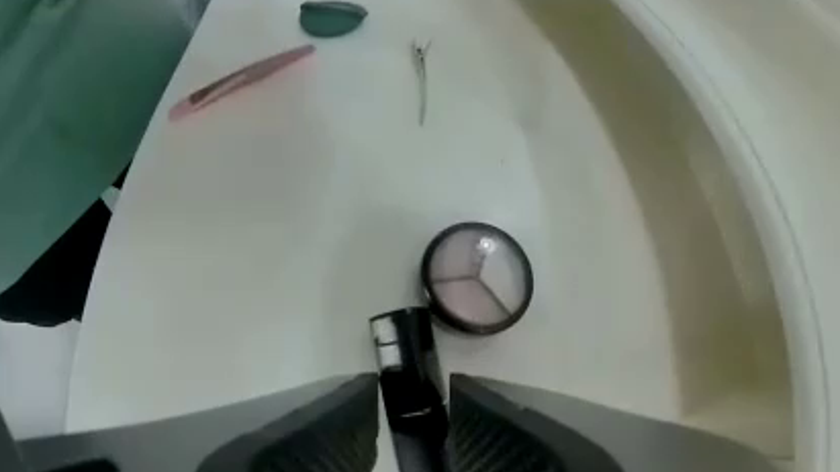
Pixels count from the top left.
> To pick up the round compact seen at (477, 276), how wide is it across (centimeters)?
~4.9 cm
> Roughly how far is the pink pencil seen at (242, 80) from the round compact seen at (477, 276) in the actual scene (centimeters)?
~19.9 cm
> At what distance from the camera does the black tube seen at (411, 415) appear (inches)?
~4.0 in
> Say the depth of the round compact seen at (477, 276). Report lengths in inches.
~5.2 in
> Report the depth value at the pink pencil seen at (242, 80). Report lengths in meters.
~0.186 m
